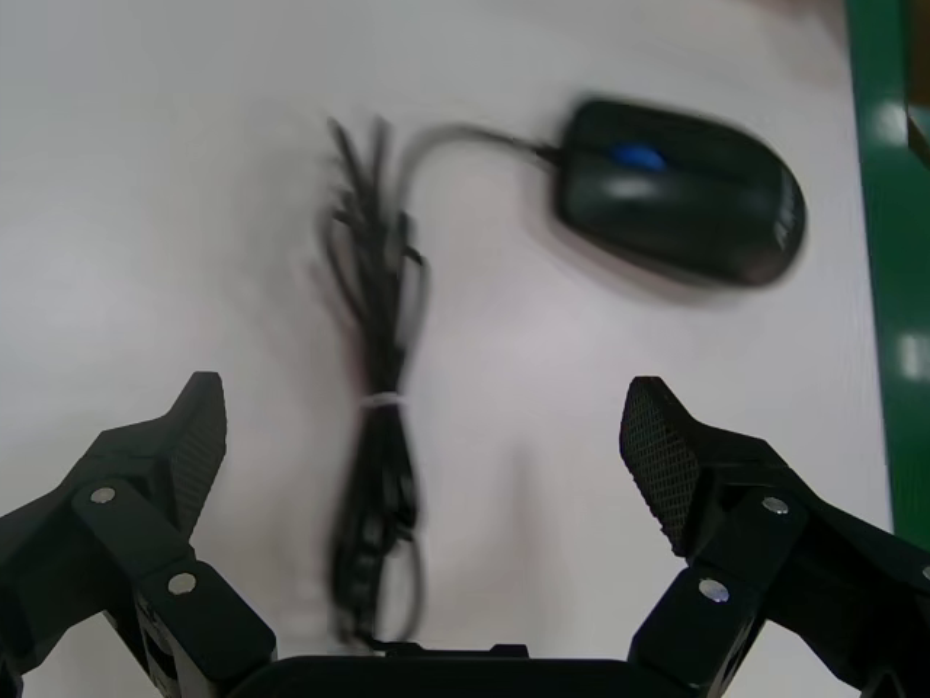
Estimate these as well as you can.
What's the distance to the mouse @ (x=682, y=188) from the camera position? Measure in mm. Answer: The camera sees the mouse @ (x=682, y=188) at a depth of 238 millimetres.
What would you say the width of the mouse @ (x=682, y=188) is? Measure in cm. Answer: To grasp the mouse @ (x=682, y=188), the gripper must open about 6.2 centimetres.
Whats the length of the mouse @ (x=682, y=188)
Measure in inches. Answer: The longest visible dimension of the mouse @ (x=682, y=188) is 4.3 inches.
